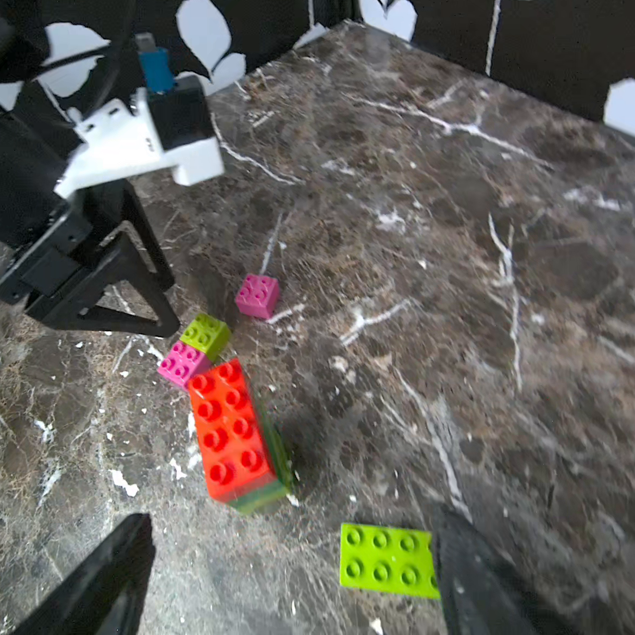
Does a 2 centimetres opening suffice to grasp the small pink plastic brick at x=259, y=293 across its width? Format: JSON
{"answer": false}

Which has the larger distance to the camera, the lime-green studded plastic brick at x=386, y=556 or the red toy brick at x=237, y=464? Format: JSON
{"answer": "lime-green studded plastic brick"}

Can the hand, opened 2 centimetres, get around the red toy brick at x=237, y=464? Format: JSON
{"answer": false}

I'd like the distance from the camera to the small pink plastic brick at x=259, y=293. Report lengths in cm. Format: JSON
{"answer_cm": 33.5}

